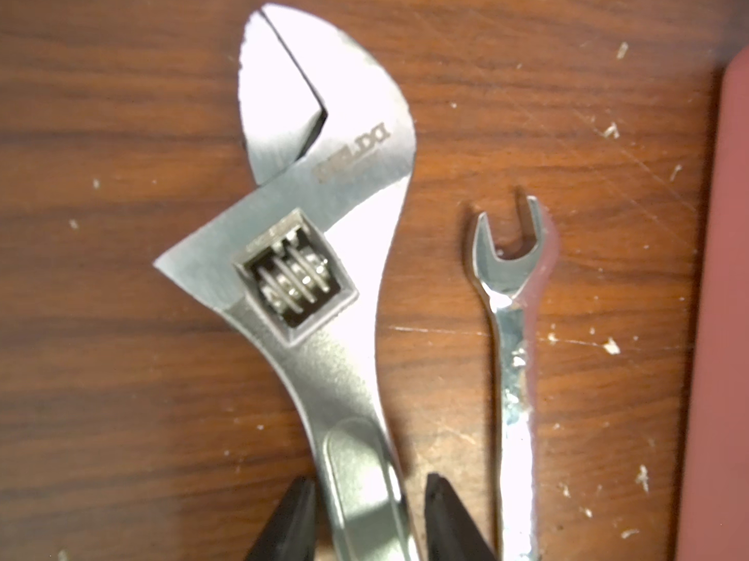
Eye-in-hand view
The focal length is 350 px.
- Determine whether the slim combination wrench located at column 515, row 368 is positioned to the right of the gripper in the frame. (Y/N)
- Y
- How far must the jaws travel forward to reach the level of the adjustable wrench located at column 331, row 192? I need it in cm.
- about 2.1 centimeters
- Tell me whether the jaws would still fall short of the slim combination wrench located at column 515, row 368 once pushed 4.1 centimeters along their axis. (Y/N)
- N
